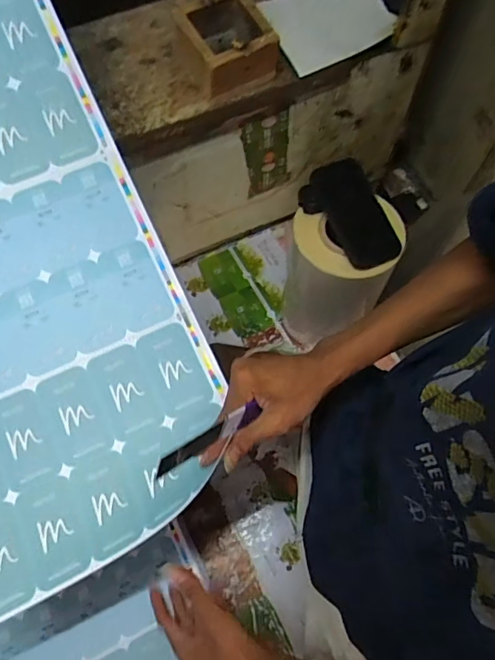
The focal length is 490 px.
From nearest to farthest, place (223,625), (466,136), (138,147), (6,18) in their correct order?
(223,625) < (6,18) < (138,147) < (466,136)

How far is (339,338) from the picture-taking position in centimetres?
47.6

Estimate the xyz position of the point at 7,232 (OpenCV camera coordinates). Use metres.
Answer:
(-0.253, -0.103, 0.520)

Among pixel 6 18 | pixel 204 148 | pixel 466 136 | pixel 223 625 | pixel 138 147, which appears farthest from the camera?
pixel 466 136

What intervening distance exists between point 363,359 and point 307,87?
22.49 inches

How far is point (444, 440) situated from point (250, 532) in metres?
0.550

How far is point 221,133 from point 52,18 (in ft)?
1.146

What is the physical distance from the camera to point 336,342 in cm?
47.5

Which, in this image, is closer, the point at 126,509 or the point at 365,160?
the point at 126,509

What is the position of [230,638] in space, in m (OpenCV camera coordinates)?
(-0.015, 0.286, 0.457)

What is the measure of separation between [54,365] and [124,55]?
0.566 metres

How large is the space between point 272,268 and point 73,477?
0.681 meters

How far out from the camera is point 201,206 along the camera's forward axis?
97.3 centimetres

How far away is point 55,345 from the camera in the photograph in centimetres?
51.7

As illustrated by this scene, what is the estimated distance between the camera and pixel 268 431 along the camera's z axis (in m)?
0.447

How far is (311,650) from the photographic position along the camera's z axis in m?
0.587

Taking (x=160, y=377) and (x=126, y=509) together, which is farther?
(x=160, y=377)

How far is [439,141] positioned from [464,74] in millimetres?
158

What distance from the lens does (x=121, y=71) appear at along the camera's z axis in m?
0.789

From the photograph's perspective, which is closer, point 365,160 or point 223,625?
point 223,625

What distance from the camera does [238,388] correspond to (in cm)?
44.4

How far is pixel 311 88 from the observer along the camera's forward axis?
0.837 m

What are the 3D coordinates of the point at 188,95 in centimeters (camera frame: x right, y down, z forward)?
(-9.3, -36.9, 77.6)
